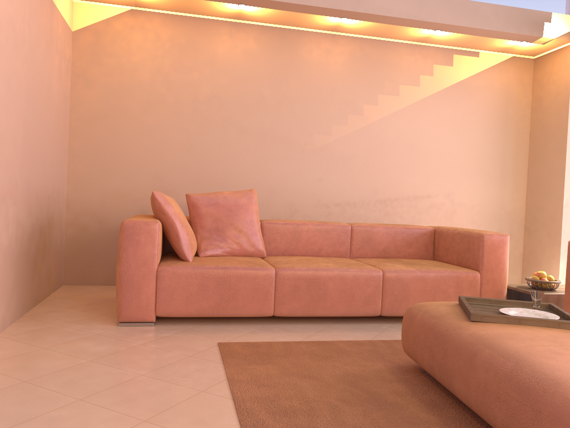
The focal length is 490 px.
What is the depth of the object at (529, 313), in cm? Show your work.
Edge pixels: (499, 310), (558, 315)
Physical size ≈ 26.1 cm
Size in pixels = √((558 - 499)² + (315 - 310)²) = 59 px
Depth = focal length × physical size / size in pixels = 490 × 26.1 / 59 = 216.8 cm
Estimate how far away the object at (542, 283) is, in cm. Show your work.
Edge pixels: (525, 279), (560, 283)
Physical size ≈ 26.2 cm
Size in pixels = √((560 - 525)² + (283 - 279)²) = 35 px
Depth = focal length × physical size / size in pixels = 490 × 26.2 / 35 = 366.8 cm
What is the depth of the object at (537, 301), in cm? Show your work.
Edge pixels: (537, 290), (537, 309)
Physical size ≈ 9.0 cm
Size in pixels = 309 - 290 = 19 px
Depth = focal length × physical size / size in pixels = 490 × 9.0 / 19 = 232.1 cm
